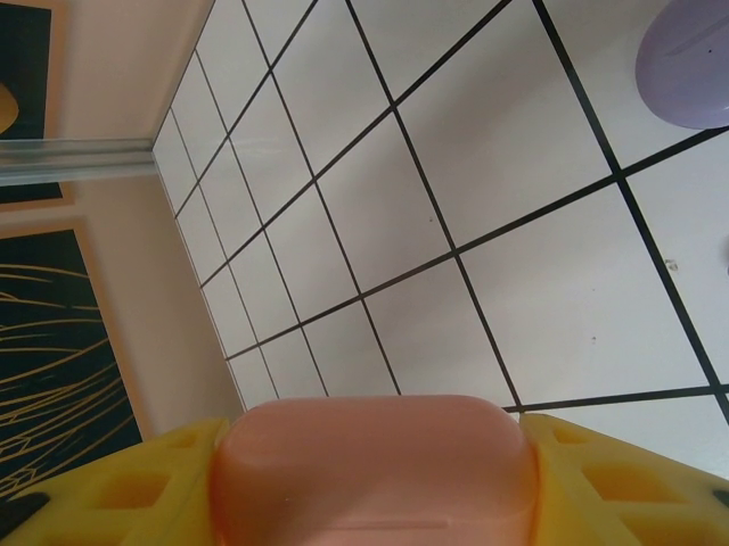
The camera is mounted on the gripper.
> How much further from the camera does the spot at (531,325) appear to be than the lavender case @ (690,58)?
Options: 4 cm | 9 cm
9 cm
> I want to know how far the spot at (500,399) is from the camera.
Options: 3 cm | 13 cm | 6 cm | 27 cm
27 cm
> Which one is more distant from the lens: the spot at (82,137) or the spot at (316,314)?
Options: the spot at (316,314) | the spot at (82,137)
the spot at (82,137)
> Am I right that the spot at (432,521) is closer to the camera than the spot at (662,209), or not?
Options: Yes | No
Yes
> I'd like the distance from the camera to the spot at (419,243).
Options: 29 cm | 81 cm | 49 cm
29 cm
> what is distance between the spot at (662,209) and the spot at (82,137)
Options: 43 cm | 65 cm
65 cm
